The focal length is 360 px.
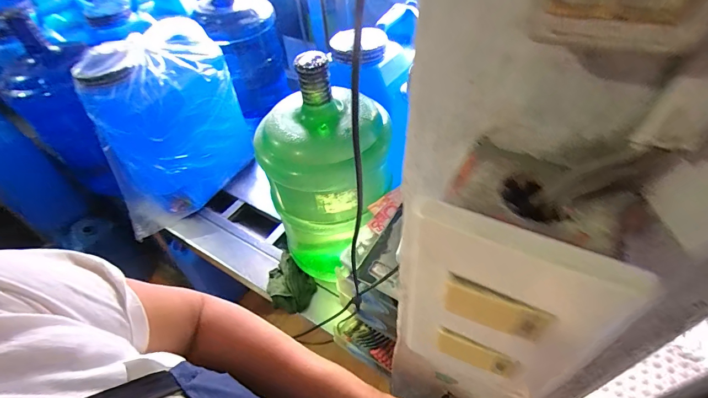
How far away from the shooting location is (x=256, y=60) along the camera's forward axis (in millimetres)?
1147

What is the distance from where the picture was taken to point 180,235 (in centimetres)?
98.9

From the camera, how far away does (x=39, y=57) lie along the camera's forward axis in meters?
0.87

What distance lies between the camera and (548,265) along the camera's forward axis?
0.10 m

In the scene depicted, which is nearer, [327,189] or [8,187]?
[327,189]

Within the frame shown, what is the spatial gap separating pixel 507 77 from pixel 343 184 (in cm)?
48.3

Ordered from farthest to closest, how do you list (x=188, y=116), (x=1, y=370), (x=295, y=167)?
(x=188, y=116) → (x=295, y=167) → (x=1, y=370)

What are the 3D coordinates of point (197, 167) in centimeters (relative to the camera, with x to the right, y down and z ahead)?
(-41.1, -8.2, 94.6)

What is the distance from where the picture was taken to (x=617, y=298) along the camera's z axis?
3.87 inches

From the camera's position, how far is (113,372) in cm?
20.8

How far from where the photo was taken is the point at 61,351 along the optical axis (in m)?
0.19

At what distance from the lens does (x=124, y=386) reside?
0.21 m

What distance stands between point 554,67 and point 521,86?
0.039ft

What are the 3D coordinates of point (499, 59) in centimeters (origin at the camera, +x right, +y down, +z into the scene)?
(5.0, -4.8, 12.4)

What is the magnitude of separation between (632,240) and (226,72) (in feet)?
3.18

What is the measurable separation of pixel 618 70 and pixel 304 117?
0.56 m

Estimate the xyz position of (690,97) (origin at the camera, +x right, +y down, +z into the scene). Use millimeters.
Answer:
(90, -27, 96)

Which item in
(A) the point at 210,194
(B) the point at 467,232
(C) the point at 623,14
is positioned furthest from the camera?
(A) the point at 210,194

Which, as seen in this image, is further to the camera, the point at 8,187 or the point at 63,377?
the point at 8,187

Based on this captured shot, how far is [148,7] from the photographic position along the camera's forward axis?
114.1cm

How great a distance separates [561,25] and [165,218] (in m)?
1.09

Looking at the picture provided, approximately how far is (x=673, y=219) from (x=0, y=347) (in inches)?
11.77

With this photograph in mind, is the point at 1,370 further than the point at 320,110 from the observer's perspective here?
No
